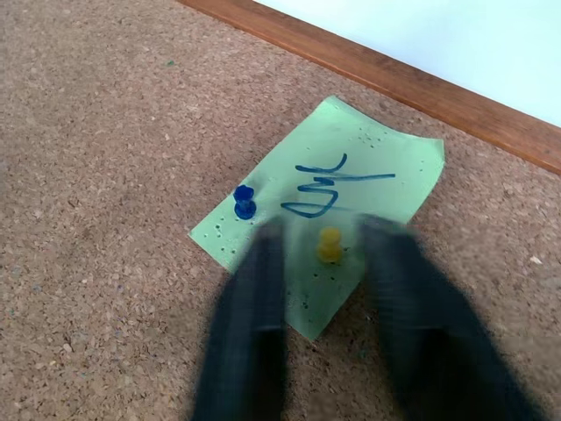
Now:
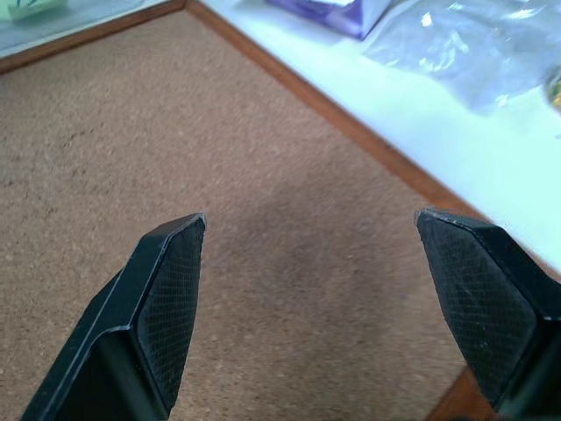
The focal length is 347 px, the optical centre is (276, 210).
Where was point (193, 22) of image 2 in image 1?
out of view
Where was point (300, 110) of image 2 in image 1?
[224, 37]
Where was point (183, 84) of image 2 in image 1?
[31, 40]
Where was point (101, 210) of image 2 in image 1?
out of view
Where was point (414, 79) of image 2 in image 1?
out of view
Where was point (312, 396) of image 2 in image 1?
out of view
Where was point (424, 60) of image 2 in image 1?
out of view
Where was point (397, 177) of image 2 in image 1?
[406, 110]
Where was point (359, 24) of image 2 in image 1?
out of view
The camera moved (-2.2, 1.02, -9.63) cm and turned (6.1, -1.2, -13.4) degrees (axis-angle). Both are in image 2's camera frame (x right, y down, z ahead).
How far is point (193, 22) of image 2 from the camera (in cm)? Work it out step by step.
Same point in image 1: out of view, so can't triangulate
Depth ≈ 32.9 cm
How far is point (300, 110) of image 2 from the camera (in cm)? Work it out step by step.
Same point in image 1: (224, 37)
Lens distortion: small
Without the rotation = (224, 37) rotated by (-6.1, 1.2, 13.4) degrees = (269, 75)
Shift in y = 75 - 110 = -35 px
Pixels from centre = 75 - 210 = -135 px
Depth = (focal length × move down - pixels from centre × move ahead) / shift = (347 × 1.02 - (-135) × (-9.63)) / (-35) = (353.94 - 1300.05) / (-35) = -946.11 / (-35) = 27.0 cm
